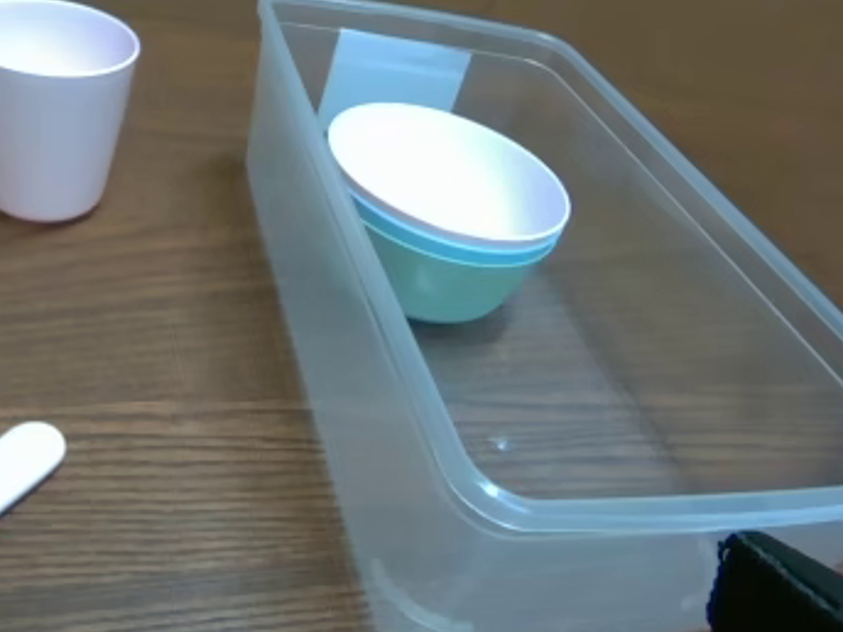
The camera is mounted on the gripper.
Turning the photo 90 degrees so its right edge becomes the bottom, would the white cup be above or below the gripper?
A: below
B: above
B
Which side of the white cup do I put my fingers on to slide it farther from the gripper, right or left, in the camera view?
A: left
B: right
B
